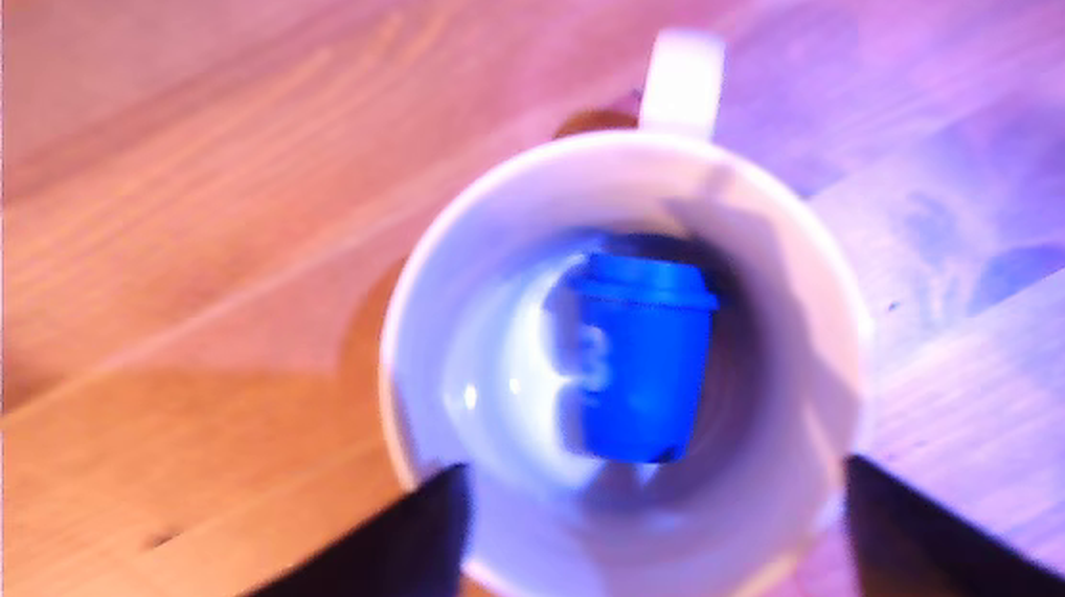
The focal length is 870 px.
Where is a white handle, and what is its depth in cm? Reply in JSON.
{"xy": [686, 58], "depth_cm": 16.3}
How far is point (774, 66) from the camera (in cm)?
22.6
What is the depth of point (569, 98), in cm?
22.5
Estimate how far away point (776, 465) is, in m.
0.174
